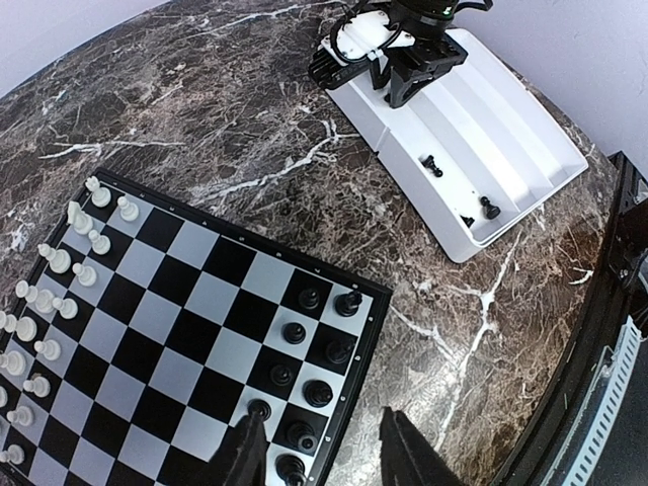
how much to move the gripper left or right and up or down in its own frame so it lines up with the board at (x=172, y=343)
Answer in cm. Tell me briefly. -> Move the gripper 10.4 centimeters left and 6.9 centimeters down.
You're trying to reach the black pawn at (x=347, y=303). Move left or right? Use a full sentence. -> Relative to my fingers, the black pawn at (x=347, y=303) is on my right.
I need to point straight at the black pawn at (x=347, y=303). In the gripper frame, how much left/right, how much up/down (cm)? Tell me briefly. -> You'd move 2.0 centimeters right and 5.0 centimeters down.
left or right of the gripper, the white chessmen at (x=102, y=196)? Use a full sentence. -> To reach the white chessmen at (x=102, y=196), the hand has to go left.
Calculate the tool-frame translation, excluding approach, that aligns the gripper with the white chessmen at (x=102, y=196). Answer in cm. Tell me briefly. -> Shift 18.2 centimeters left and 2.1 centimeters up.
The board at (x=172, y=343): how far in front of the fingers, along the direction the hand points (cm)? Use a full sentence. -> Along where the gripper points, the separation between its tips and the board at (x=172, y=343) is 11.5 centimeters.
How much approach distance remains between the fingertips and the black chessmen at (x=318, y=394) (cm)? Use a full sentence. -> The remaining forward travel before the fingers are even with the black chessmen at (x=318, y=394) is 9.9 centimeters.
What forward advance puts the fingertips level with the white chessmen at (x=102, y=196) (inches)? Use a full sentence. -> Ignoring sideways offset, the white chessmen at (x=102, y=196) is ahead of the fingertips along the tool axis by 7.3 inches.
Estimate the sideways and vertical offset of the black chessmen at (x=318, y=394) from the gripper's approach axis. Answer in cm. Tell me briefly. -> It's 0.1 centimeters left and 9.6 centimeters down.
